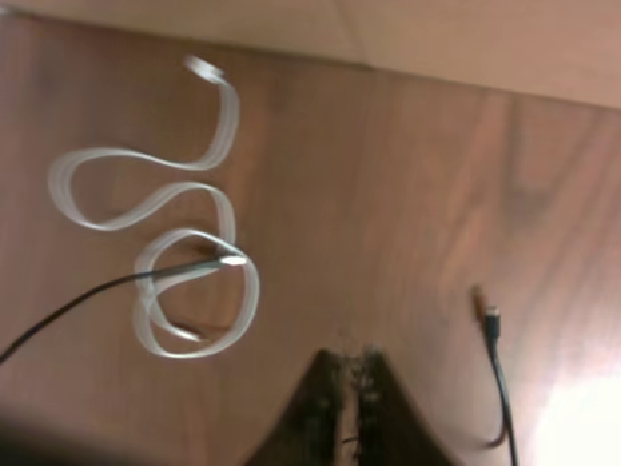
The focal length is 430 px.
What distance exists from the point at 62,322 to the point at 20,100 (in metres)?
0.235

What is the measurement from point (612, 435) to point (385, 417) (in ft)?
1.138

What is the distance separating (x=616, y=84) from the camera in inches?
10.84

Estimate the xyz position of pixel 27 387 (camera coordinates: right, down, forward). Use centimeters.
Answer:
(-29.1, 16.0, 46.3)

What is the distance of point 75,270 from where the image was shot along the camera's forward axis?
1.466 ft

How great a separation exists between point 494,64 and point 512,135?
6.3 centimetres

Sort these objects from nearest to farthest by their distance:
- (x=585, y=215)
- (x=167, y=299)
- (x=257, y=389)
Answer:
(x=585, y=215) < (x=257, y=389) < (x=167, y=299)

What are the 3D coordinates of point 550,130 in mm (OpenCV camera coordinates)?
(186, -80, 322)

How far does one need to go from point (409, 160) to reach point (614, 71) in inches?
5.94

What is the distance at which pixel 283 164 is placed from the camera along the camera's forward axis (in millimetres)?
384

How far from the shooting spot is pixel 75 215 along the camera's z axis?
44.7 centimetres

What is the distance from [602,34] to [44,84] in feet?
1.621

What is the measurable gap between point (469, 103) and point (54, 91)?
408mm

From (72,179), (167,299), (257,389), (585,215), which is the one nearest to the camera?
(585,215)

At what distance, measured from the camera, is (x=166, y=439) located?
1.363 ft

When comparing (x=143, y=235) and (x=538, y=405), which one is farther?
(x=143, y=235)

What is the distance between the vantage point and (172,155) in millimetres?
416

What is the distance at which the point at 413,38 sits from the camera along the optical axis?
290mm

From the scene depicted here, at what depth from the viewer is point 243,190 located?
0.395 m

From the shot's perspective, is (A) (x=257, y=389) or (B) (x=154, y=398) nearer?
(A) (x=257, y=389)

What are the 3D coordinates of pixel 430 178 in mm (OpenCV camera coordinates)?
(98, -45, 348)

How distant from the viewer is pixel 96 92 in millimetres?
442
